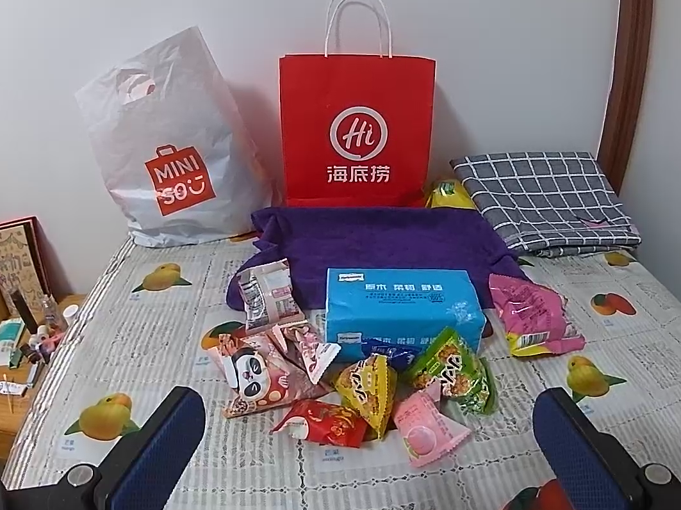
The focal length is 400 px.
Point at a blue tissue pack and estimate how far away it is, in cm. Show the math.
Location: (389, 306)
Edge pixels: (326, 314), (484, 314)
Apparent size = 484 - 326 = 158 px
Physical size ~ 15.2 cm
Depth = focal length * physical size / apparent size = 400 * 15.2 / 158 = 38.5 cm
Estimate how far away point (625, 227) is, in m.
0.641
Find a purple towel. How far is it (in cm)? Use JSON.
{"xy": [318, 239], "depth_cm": 59.2}
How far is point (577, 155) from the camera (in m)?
0.714
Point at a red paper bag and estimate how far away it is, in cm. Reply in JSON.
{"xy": [357, 118], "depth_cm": 54.0}
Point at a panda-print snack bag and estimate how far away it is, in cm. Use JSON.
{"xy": [264, 381], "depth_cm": 31.7}
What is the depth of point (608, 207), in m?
0.676
